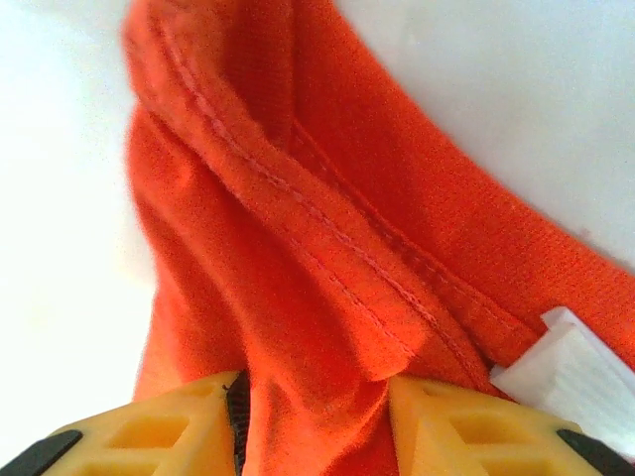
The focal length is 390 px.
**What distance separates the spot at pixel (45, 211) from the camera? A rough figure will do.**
12cm

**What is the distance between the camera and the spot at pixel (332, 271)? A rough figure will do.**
8cm

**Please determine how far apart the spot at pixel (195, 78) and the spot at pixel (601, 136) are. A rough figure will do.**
7cm

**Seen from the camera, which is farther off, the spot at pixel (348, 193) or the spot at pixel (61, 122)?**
the spot at pixel (61, 122)

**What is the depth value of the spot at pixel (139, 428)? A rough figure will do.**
7cm

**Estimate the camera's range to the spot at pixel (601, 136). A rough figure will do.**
6cm

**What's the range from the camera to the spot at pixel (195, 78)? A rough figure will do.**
7cm

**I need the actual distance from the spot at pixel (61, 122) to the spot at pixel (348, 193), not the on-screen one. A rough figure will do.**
8cm

